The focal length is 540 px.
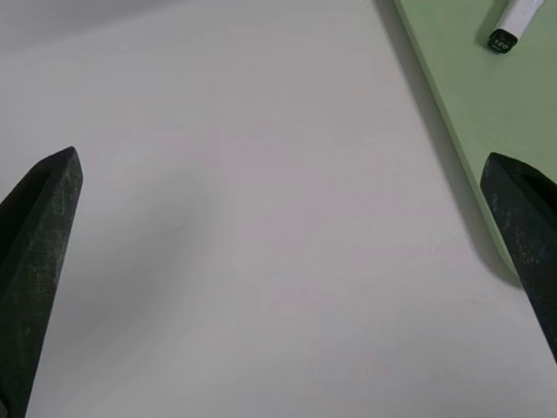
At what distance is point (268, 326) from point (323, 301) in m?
0.03

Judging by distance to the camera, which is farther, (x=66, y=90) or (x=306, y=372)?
(x=66, y=90)

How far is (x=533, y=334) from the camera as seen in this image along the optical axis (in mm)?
275

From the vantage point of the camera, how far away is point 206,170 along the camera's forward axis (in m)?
0.28

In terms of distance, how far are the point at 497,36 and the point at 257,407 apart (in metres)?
0.23

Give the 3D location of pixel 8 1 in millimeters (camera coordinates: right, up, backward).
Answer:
(-157, 120, -296)

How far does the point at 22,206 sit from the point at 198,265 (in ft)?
0.59

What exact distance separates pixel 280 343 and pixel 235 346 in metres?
0.02

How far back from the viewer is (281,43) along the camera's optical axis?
0.30m

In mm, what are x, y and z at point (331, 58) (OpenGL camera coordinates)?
(28, 83, -296)

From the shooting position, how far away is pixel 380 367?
10.62 inches

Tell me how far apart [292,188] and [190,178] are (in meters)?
0.05

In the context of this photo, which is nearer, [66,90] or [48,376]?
[48,376]

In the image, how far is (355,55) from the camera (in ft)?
0.97

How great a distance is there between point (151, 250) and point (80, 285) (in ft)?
0.13

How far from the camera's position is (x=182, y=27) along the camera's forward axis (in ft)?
0.97

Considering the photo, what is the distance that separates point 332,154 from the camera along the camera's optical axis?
0.29m

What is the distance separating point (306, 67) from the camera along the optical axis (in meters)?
0.29

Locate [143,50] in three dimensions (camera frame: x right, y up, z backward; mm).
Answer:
(-76, 88, -294)

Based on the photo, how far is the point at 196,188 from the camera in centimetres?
28.2
